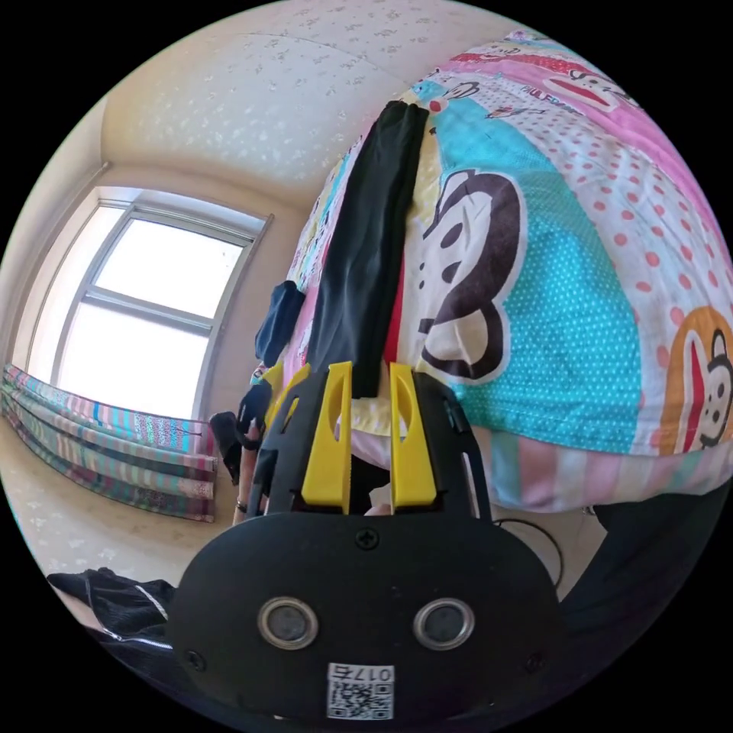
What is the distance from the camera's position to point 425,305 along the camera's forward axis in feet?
0.478

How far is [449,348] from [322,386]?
0.070m

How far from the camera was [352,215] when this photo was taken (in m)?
0.337

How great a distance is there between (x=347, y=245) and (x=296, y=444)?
32.8 centimetres

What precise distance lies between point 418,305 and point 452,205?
3.48 inches

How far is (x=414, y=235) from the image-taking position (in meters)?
0.177

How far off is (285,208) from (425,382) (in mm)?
1863

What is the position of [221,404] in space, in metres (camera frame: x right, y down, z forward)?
(-0.810, 0.167, 1.032)

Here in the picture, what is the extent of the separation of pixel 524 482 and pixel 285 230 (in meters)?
1.758

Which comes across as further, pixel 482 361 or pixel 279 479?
pixel 482 361

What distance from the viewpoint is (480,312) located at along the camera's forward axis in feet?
0.315

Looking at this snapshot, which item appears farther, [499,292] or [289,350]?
[289,350]

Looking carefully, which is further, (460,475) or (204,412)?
(204,412)

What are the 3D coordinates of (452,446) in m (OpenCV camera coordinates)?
(0.032, 0.027, 0.073)

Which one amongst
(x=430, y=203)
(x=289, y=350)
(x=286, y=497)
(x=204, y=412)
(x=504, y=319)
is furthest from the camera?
(x=204, y=412)

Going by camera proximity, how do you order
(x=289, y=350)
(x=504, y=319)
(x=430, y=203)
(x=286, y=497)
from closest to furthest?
(x=286, y=497) < (x=504, y=319) < (x=430, y=203) < (x=289, y=350)

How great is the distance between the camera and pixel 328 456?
71 mm

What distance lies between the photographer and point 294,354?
0.442 meters

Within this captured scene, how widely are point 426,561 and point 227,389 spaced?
1.298 meters

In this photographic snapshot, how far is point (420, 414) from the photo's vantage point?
87 mm

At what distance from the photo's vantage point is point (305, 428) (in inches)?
3.15

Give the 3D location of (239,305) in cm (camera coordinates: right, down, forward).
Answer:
(-77.2, -41.7, 113.6)

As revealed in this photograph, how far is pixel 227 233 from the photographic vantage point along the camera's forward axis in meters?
1.222
